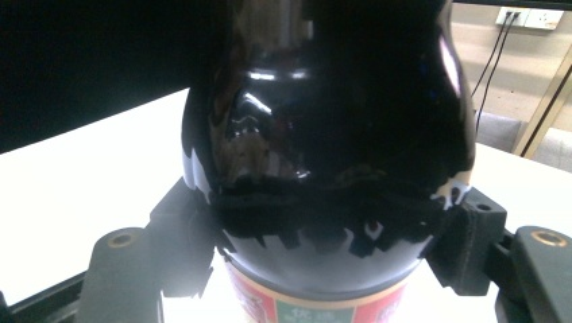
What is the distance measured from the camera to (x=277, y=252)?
6.7 centimetres

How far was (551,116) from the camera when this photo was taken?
1097 millimetres

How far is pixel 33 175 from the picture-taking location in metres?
0.309

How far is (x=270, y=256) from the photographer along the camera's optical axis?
6.8 cm

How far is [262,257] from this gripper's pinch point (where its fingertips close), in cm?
4.8

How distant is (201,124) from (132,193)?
255 mm

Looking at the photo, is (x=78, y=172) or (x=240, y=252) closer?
(x=240, y=252)

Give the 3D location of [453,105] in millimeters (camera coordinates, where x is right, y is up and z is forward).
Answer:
(33, 11, 57)

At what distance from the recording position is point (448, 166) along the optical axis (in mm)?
61

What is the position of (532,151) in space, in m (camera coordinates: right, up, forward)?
(1.009, 0.039, 1.190)

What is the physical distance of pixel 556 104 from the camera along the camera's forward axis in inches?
42.13

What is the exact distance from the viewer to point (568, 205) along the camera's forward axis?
0.276 meters

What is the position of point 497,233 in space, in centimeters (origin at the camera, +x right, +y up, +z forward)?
(5.4, -1.9, 7.5)

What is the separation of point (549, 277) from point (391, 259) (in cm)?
2.9

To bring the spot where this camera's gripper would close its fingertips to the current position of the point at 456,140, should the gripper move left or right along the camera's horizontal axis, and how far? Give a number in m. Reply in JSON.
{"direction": "right", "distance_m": 0.026}

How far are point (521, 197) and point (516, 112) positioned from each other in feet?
3.733

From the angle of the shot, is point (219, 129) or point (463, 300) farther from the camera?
point (463, 300)

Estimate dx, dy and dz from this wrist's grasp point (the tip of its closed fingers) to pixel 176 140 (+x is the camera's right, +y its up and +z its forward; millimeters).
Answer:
(-141, 31, 241)

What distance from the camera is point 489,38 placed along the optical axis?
1056 mm

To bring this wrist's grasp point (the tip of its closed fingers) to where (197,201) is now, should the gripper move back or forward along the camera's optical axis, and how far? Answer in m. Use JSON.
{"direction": "back", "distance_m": 0.036}

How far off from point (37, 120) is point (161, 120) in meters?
0.188

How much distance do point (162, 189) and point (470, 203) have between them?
0.268m

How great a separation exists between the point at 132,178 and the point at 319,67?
0.299 meters

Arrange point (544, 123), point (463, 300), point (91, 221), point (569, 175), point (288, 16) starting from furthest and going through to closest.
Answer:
point (544, 123)
point (569, 175)
point (91, 221)
point (463, 300)
point (288, 16)

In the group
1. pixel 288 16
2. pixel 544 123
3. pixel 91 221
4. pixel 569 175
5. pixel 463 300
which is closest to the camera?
pixel 288 16

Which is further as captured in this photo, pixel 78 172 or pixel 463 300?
pixel 78 172

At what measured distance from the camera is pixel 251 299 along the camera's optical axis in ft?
0.278
